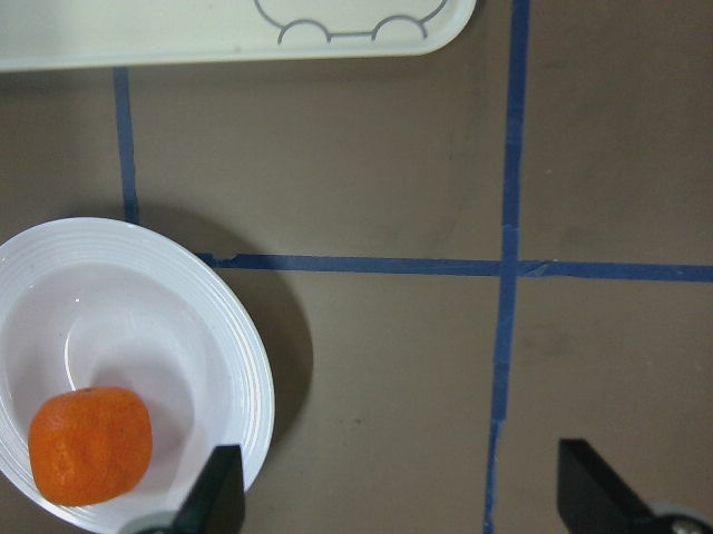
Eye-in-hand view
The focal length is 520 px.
Operator: What distance is the point at (80, 63) from the camera at?
Robot: In camera coordinates, the point at (80, 63) has a depth of 32.3 centimetres.
Operator: What distance is the point at (564, 213) from the camera at?
Robot: In camera coordinates, the point at (564, 213) has a depth of 31.0 centimetres.
Operator: What distance is the point at (436, 503) from the camera at?
Robot: In camera coordinates, the point at (436, 503) has a depth of 36.2 centimetres.
Operator: What distance is the point at (654, 278) from the camera at?
Robot: In camera coordinates, the point at (654, 278) has a depth of 31.2 centimetres.
